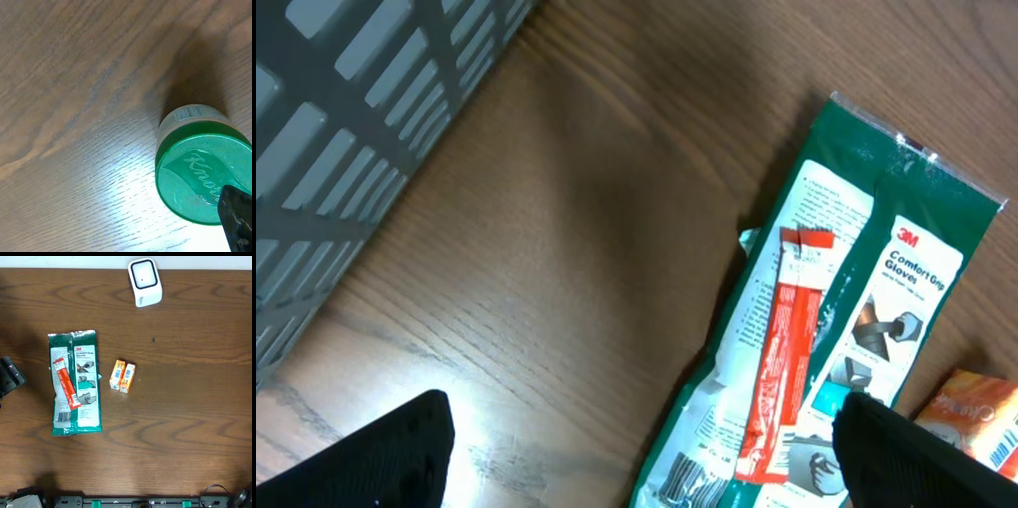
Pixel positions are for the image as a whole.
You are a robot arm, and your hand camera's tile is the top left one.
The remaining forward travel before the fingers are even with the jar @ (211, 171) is 4 cm.
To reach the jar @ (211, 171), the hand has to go right.
